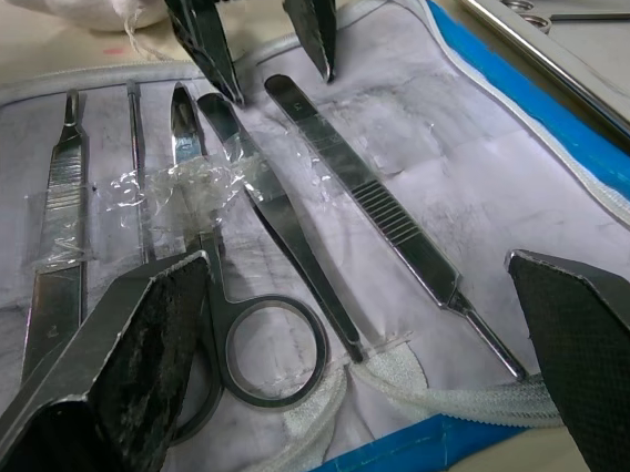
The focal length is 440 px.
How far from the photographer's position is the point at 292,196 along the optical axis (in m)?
0.125

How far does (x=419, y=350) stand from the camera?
0.096 meters

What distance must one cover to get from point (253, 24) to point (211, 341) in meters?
0.145

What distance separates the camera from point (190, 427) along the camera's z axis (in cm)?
8.7

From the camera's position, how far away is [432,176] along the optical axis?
0.125 meters

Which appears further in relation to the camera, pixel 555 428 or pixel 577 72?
pixel 577 72

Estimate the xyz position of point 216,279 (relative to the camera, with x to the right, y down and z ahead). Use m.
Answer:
(-0.024, 0.011, 0.109)

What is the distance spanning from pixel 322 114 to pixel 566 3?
131 mm

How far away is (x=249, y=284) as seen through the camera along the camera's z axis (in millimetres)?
110

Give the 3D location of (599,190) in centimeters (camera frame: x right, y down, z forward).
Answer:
(7.5, -1.2, 11.5)

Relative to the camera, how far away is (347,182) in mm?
126

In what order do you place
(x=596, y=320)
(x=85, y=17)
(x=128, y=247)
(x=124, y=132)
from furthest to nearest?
(x=85, y=17)
(x=124, y=132)
(x=128, y=247)
(x=596, y=320)

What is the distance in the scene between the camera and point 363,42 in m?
0.171

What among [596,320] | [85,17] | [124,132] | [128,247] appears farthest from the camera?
[85,17]

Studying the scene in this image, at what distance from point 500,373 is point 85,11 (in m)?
0.213

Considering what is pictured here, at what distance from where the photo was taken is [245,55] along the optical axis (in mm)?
168

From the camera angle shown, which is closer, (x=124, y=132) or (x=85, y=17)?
(x=124, y=132)

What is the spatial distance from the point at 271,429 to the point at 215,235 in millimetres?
51

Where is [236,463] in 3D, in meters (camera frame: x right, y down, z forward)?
(-0.015, 0.045, 0.085)

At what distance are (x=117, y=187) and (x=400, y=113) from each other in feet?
0.298

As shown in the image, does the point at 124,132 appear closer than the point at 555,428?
No

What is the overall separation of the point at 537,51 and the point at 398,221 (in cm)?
8.5

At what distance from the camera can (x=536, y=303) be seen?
8.6 cm
